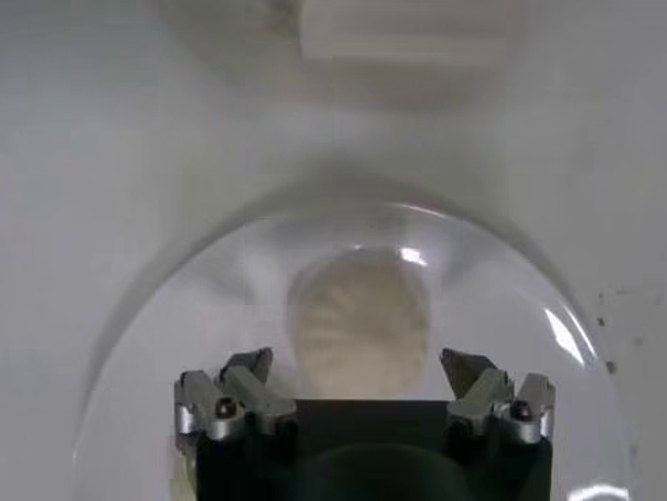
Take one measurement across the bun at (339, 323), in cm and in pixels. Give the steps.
True size ≈ 8.4 cm
Opposite edges: (287, 323), (429, 323)
Apparent size = 429 − 287 = 142 px
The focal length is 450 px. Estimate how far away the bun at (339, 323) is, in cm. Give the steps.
Depth = focal length × true size ÷ apparent size = 450 × 8.4 ÷ 142 = 26.6 cm
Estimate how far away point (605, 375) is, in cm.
27.6
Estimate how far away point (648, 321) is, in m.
0.29
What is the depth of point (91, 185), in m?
0.26
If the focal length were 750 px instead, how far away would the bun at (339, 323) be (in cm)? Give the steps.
Depth = focal length × true size ÷ apparent size = 750 × 8.4 ÷ 142 = 44.4 cm
